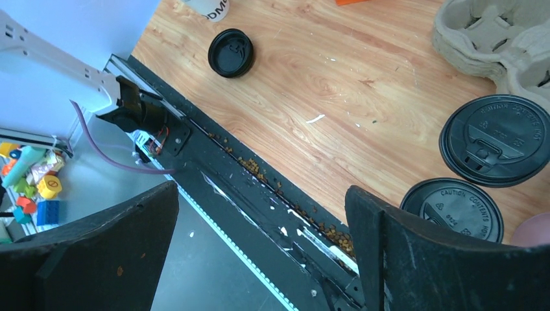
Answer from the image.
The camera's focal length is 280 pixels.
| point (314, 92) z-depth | 0.481 meters. |
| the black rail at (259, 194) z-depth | 0.498 meters. |
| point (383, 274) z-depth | 0.096 meters. |
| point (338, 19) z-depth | 0.483 meters. |
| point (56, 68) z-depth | 0.391 meters. |
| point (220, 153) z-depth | 0.552 meters. |
